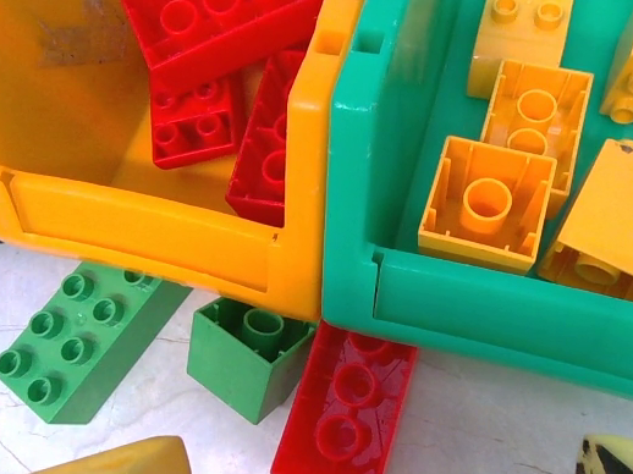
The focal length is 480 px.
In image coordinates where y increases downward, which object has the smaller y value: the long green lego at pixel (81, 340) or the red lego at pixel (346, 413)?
the long green lego
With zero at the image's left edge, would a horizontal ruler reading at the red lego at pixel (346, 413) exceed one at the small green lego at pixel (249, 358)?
yes
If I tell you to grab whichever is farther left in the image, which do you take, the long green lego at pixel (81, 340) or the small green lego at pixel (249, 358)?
the long green lego
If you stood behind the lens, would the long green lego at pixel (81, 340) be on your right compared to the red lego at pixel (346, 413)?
no
